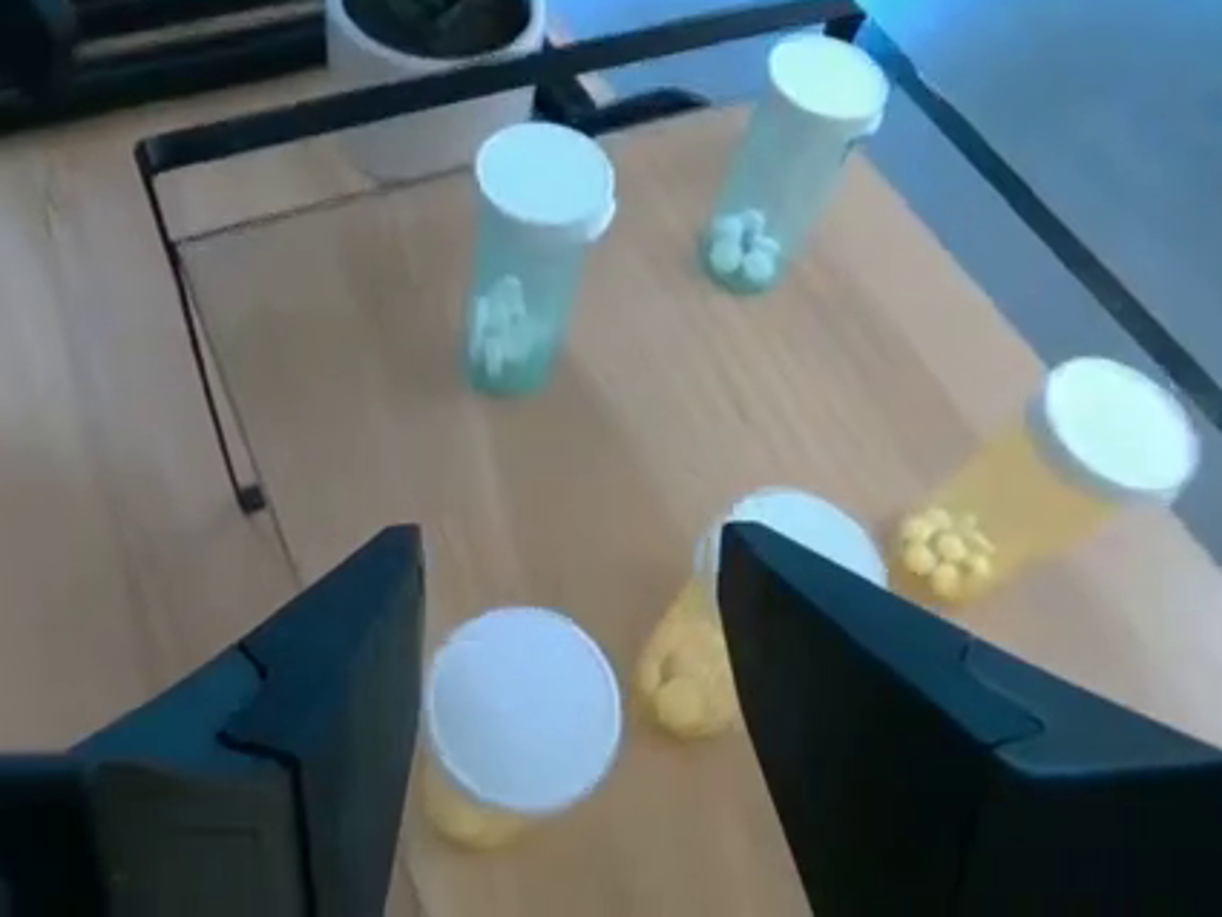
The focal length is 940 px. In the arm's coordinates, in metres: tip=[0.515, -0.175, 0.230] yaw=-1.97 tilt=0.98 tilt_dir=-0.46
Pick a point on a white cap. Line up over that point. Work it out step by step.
White cap: at (521, 699)
Spot straight below the gripper: (558, 633)
Offset right in the picture ≈ -0.006 m
Offset up in the picture ≈ -0.009 m
Picture right, in the arm's axes = (cos(yaw), sin(yaw)) = (cos(-1.97), sin(-1.97)) = (-0.389, -0.921)
Picture up, in the arm's axes = (-sin(yaw), cos(yaw)) = (0.921, -0.389)
Move = offset right × picture right + offset up × picture up = -0.006 × (-0.389, -0.921) + (-0.009) × (0.921, -0.389) = (-0.006, 0.009) m
Goal = tip + move = (0.515, -0.175) + (-0.006, 0.009) = (0.509, -0.166) m
Distance to move = √((-0.006)² + 0.009²) = 0.011 m
Lined up before moving (within 0.02 m)? 0.011 < 0.02, so yes
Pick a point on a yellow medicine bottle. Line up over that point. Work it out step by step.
Yellow medicine bottle: at (1096, 455)
Spot straight below the gripper: (558, 633)
Offset right in the picture ≈ 0.091 m
Offset up in the picture ≈ 0.033 m
Picture right, in the arm's axes = (cos(yaw), sin(yaw)) = (cos(-1.97), sin(-1.97)) = (-0.389, -0.921)
Picture up, in the arm's axes = (-sin(yaw), cos(yaw)) = (0.921, -0.389)
Move = offset right × picture right + offset up × picture up = 0.091 × (-0.389, -0.921) + 0.033 × (0.921, -0.389) = (-0.005, -0.097) m
Goal = tip + move = (0.515, -0.175) + (-0.005, -0.097) = (0.510, -0.272) m
Distance to move = √((-0.005)² + (-0.097)²) = 0.097 m
Lined up before moving (within 0.02 m)? 0.097 ≥ 0.02, so no
